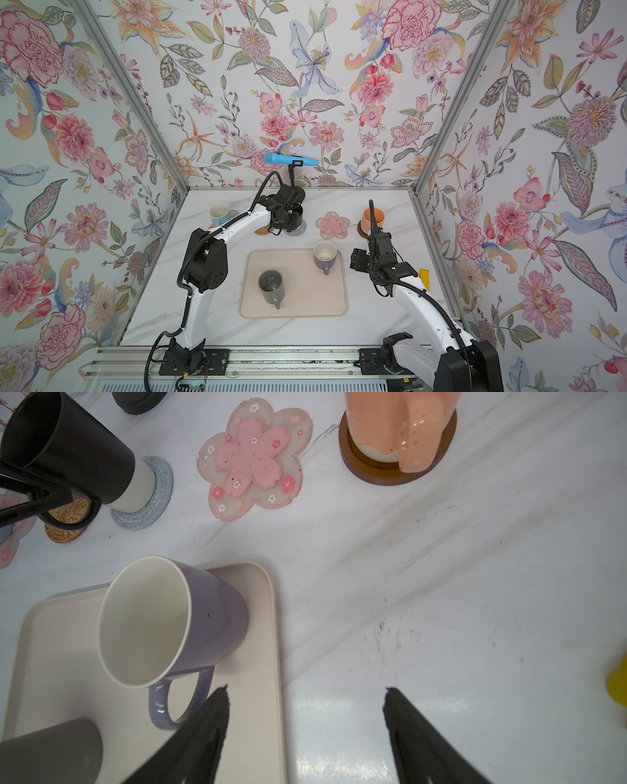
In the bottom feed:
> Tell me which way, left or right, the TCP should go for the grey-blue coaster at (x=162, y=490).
left
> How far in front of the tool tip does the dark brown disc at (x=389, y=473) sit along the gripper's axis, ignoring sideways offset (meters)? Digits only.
0.166
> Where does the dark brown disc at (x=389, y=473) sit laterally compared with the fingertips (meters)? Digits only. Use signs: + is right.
0.084
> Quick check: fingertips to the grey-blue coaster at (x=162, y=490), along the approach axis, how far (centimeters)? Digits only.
25.0
